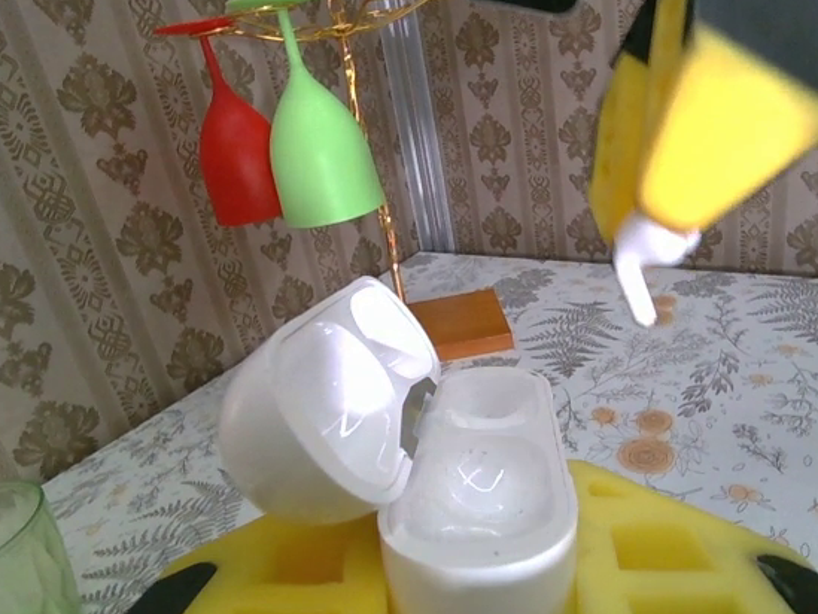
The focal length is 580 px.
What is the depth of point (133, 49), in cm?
54.0
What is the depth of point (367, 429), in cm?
6.7
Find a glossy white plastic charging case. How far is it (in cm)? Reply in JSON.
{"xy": [341, 426], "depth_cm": 6.2}
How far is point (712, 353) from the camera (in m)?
0.524
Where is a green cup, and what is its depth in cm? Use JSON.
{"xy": [37, 605], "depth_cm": 30.7}
